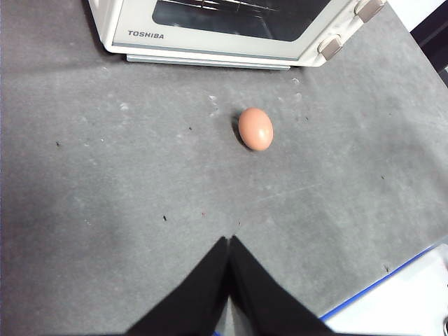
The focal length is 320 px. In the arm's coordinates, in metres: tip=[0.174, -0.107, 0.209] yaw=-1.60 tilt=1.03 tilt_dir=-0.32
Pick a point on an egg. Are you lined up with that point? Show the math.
Egg: at (256, 129)
Spot straight below the gripper: (131, 325)
Gap right in the picture ≈ 0.109 m
Gap up in the picture ≈ 0.223 m
Picture right, in the arm's axes = (cos(yaw), sin(yaw)) = (cos(-1.60), sin(-1.60)) = (-0.029, -1.000)
Picture up, in the arm's axes = (-sin(yaw), cos(yaw)) = (1.000, -0.029)
Move = gap right * picture right + gap up * picture up = 0.109 * (-0.029, -1.000) + 0.223 * (1.000, -0.029) = (0.220, -0.115) m
New position = tip + move = (0.174, -0.107) + (0.220, -0.115) = (0.394, -0.222) m
Distance to move = sqrt(0.220^2 + (-0.115)^2) = 0.248 m
Lined up (within 0.02 m)? 0.248 >= 0.02, so no
